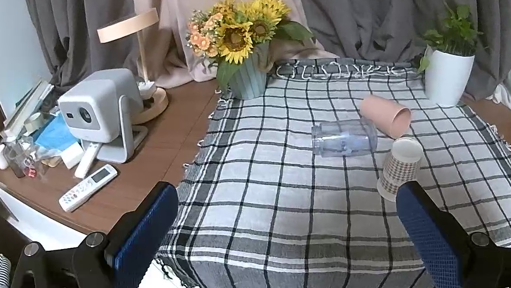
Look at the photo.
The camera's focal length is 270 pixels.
Input: If someone blew on the houndstooth paper cup at [401, 166] from the side facing away from the middle of the photo, which way would it drift in the image, right or left?
Output: Left
Input: Which side should I shove the pink cup at [389, 116] from, right or left, so it slides out of the frame across the more distant side edge?
Output: Right
